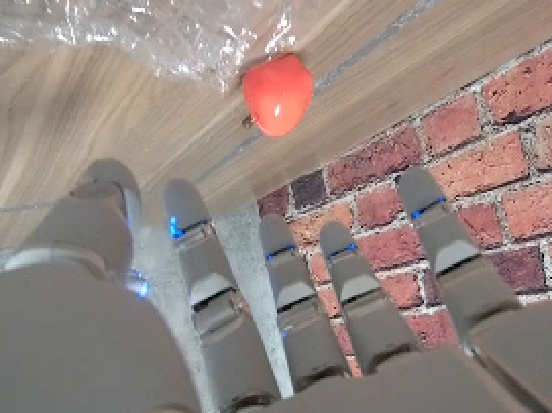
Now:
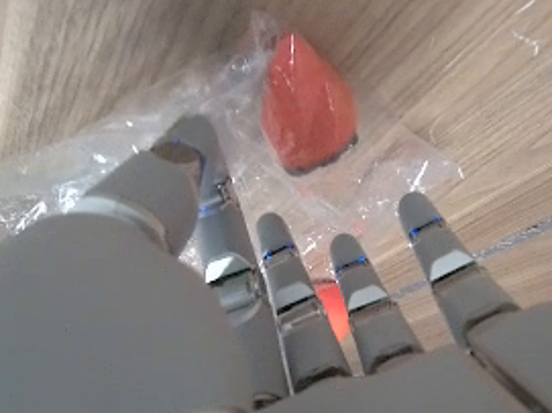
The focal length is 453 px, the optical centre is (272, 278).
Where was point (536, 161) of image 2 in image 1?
out of view
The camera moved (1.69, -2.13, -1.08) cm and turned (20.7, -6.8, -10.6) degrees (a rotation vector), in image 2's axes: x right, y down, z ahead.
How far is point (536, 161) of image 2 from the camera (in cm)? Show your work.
Match in image 1: out of view, so can't triangulate
Estimated depth ≈ 27.2 cm
